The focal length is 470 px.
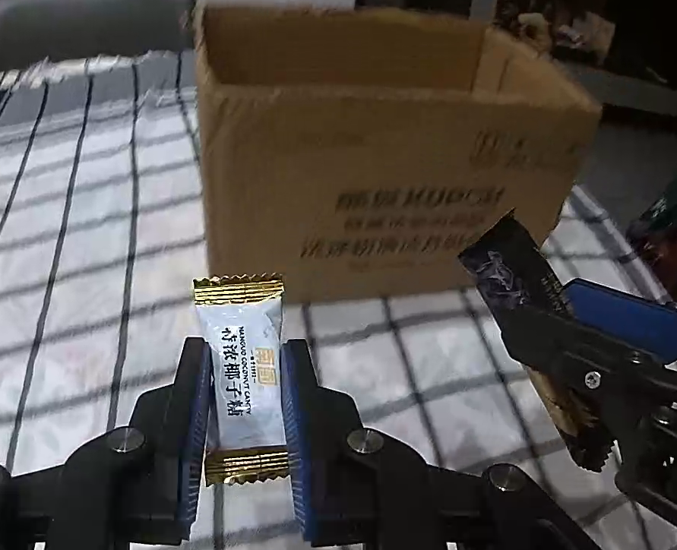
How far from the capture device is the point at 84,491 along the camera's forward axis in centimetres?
6.0

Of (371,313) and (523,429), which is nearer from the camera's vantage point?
(523,429)

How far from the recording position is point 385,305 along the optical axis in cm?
31.4

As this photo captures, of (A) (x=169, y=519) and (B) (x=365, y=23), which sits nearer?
(A) (x=169, y=519)

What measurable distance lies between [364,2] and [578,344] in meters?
3.59

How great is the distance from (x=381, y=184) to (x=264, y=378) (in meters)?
0.14

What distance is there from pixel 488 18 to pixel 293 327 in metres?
2.61

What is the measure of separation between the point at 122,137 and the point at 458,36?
330mm

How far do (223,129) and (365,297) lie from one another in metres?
0.16

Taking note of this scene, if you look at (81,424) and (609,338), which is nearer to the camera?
(609,338)

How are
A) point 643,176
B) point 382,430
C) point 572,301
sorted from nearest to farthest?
point 572,301 → point 382,430 → point 643,176

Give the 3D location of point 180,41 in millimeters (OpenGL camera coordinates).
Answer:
(-222, 344, -596)

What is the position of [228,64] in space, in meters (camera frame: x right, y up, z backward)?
(-0.075, 0.151, -0.303)

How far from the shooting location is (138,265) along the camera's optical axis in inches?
11.97

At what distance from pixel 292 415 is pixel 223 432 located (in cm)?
3.0

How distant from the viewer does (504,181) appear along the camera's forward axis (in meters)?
0.26

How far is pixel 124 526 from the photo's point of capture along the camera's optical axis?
0.06 m

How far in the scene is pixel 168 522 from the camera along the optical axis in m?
0.07

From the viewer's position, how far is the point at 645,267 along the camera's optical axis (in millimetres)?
382

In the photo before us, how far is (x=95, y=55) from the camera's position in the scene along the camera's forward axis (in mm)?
563

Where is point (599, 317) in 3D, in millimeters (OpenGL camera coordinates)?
(96, -17, -152)

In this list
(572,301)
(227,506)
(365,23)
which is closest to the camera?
(572,301)

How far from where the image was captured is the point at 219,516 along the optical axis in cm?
20.3
